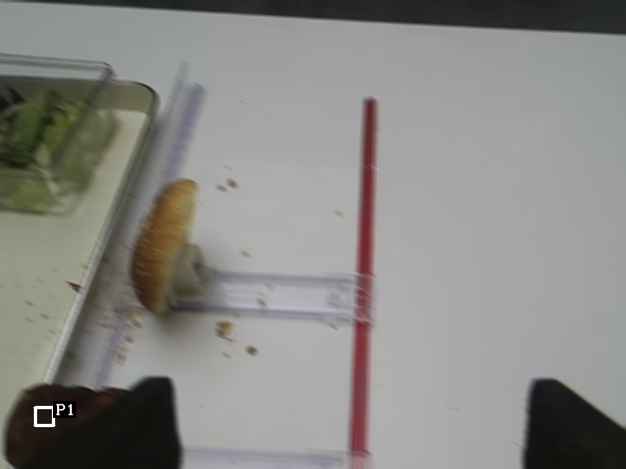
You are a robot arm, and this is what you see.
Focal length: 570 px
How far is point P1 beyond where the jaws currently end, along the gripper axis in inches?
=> Something like 5.4 in.
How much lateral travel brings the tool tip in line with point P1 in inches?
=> Looks like 5.9 in left.
